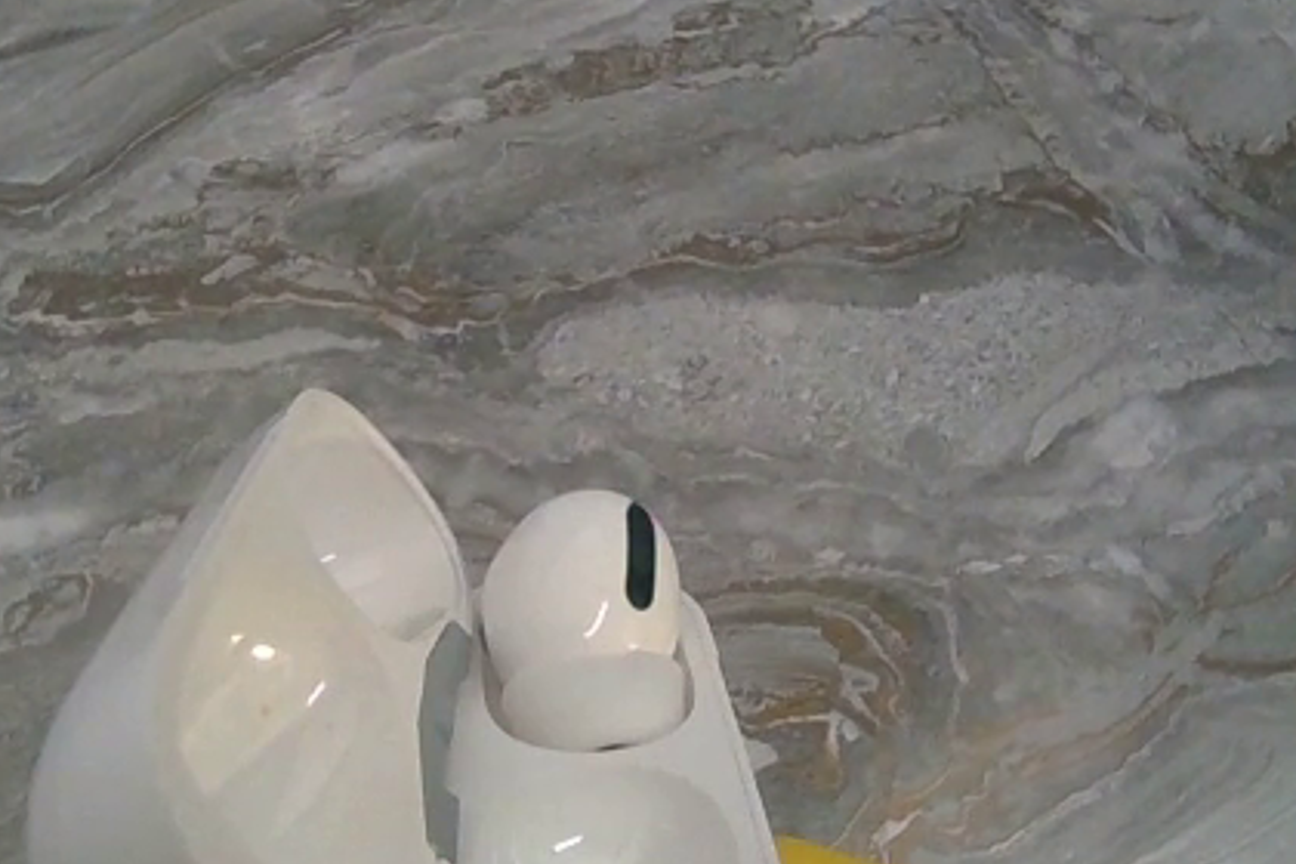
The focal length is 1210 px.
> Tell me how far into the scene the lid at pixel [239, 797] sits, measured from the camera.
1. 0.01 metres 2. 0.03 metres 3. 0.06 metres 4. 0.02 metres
3
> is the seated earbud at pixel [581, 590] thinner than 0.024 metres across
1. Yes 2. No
1
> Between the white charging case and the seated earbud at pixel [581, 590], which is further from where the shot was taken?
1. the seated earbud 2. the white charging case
1
